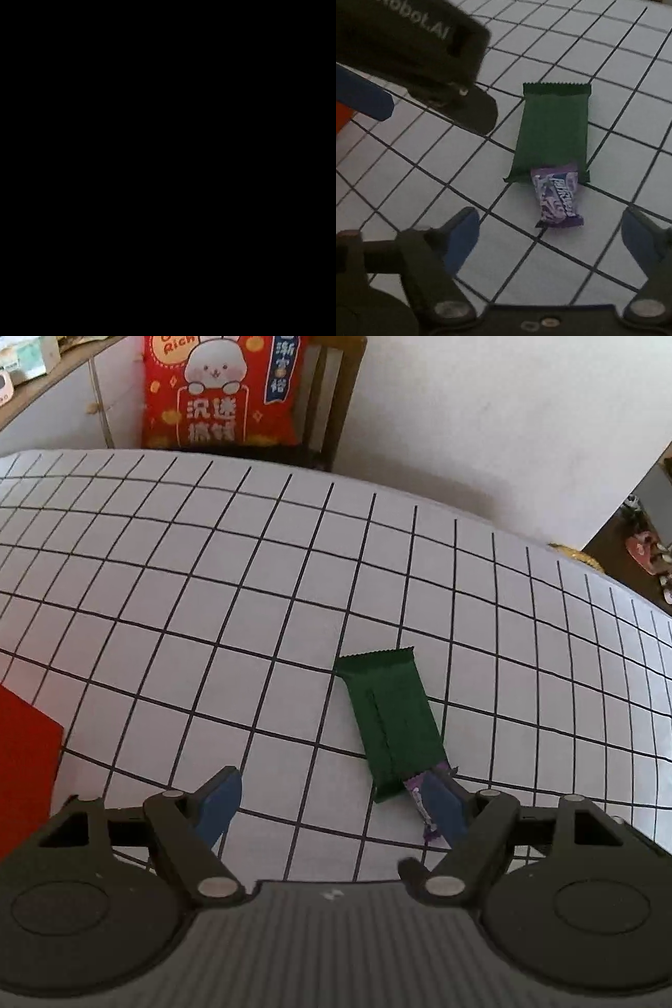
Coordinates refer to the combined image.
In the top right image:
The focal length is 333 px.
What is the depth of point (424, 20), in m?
0.078
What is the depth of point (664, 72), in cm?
26.6
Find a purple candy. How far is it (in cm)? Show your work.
Pixel: (557, 200)
Edges: (553, 168), (561, 227)
Size in the image = √((561 − 553)² + (227 − 168)²) = 60 px
Actual size ≈ 3.6 cm
Distance from the camera = focal length × actual size / size in the image = 333 × 3.6 / 60 = 20.0 cm
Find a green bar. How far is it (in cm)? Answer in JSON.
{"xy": [553, 132], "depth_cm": 22.7}
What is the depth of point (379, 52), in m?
0.081
